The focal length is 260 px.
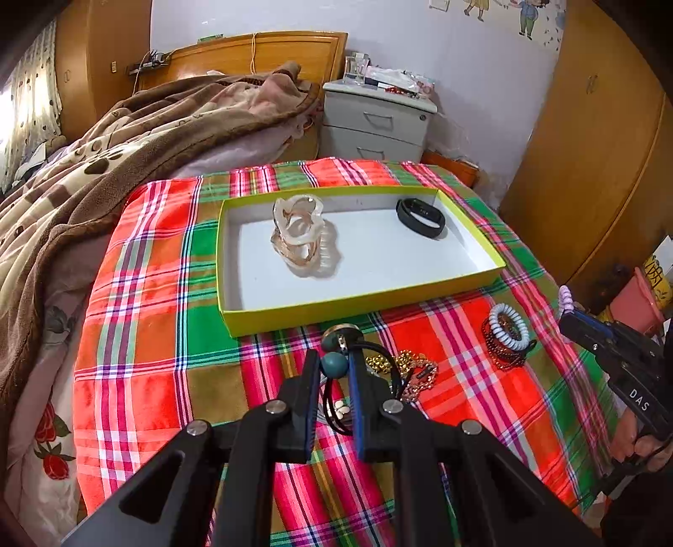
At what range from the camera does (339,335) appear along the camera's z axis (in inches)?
4.76

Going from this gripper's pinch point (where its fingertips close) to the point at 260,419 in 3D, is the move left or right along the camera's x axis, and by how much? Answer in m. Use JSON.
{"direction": "left", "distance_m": 0.021}

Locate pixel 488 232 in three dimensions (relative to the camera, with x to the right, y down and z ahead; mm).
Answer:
(227, -83, 322)

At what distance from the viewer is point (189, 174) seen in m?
0.414

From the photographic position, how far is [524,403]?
17.3 cm

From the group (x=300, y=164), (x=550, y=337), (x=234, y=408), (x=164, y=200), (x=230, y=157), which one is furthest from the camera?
(x=230, y=157)

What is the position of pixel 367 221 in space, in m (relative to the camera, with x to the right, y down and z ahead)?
(0.041, -0.079, 0.296)

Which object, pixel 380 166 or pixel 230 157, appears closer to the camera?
pixel 380 166

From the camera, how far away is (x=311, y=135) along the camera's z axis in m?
0.833

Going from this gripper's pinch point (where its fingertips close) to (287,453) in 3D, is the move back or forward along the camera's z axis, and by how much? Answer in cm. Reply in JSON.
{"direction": "back", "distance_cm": 7.0}

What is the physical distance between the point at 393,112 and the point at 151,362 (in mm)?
943

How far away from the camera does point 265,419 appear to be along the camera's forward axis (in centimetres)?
6.7

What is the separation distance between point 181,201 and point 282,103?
598 millimetres

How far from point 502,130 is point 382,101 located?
785 mm

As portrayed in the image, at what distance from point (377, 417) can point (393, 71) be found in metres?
1.199

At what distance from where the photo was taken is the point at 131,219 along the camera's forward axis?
26.3 centimetres

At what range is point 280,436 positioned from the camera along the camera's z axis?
66mm

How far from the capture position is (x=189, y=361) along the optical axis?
0.169 metres

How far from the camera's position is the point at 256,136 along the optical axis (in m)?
0.535

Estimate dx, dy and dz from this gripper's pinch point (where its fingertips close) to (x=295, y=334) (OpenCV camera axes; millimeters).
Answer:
(-29, 0, 67)

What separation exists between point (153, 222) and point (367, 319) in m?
0.271

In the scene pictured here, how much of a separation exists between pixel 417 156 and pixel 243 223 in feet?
2.665

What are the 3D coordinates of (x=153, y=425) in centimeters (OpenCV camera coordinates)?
(-12.7, 9.7, 13.2)

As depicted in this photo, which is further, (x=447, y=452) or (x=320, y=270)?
(x=320, y=270)

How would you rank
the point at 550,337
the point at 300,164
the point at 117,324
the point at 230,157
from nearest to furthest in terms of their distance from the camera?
the point at 117,324 < the point at 550,337 < the point at 300,164 < the point at 230,157

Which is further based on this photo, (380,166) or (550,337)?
(380,166)

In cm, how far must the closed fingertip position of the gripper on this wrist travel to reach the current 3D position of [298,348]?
6.5
